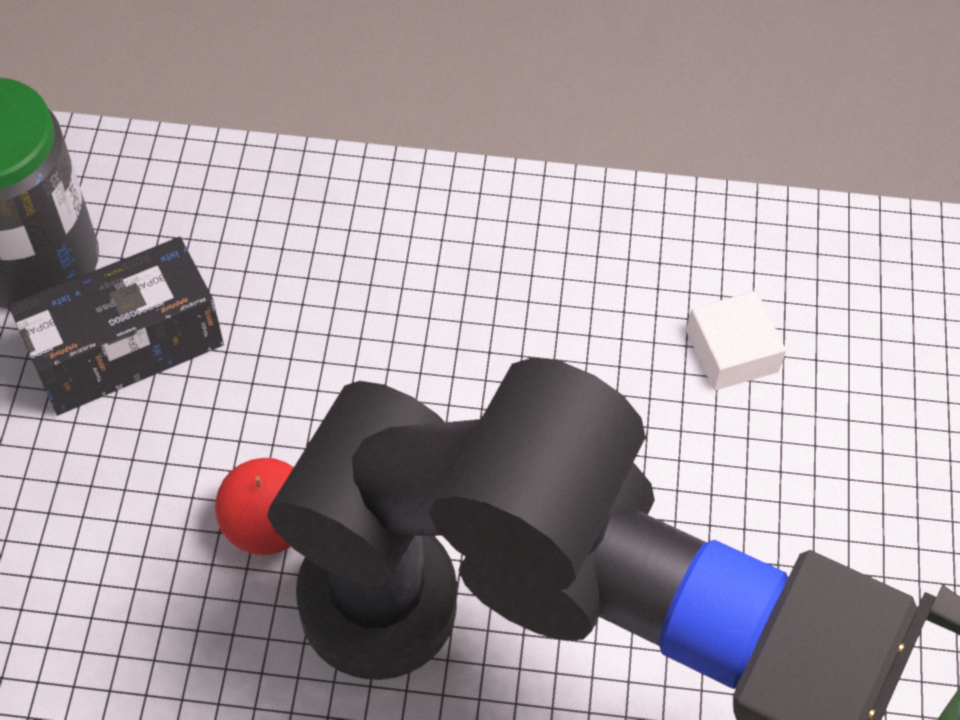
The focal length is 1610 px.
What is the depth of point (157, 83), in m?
2.288
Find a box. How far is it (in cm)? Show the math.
Position in the image: (118, 325)
Endpoints: (32, 360), (206, 287)
Size in pixels = √((206 − 32)² + (360 − 287)²) = 189 px
Actual size ≈ 11.8 cm
Depth = focal length × actual size ÷ size in pixels = 1610 × 11.8 ÷ 189 = 100.5 cm
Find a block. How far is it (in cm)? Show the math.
Position in the image: (735, 340)
Endpoints: (724, 300), (747, 380)
Size in pixels = √((747 − 724)² + (380 − 300)²) = 83 px
Actual size ≈ 5.6 cm
Depth = focal length × actual size ÷ size in pixels = 1610 × 5.6 ÷ 83 = 108.6 cm
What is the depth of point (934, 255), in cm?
113.0
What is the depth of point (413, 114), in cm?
226.5
